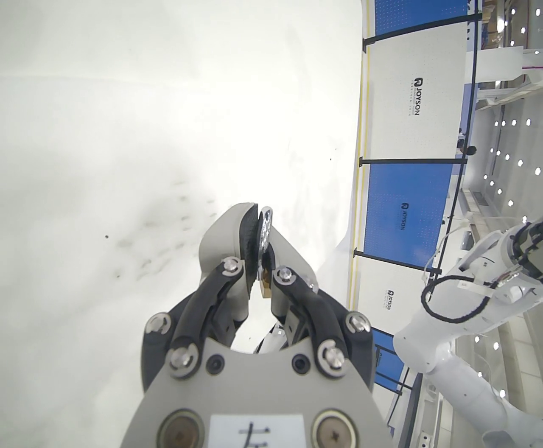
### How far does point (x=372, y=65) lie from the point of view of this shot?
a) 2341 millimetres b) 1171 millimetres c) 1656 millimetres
a

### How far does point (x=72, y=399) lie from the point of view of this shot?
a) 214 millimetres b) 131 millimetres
b

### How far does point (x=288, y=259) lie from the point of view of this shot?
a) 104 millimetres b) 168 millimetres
a

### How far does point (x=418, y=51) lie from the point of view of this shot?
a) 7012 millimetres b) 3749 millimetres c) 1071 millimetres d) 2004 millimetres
d

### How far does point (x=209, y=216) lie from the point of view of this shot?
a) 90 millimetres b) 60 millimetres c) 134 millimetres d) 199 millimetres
d

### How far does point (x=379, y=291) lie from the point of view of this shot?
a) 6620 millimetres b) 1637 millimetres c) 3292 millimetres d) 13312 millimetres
c

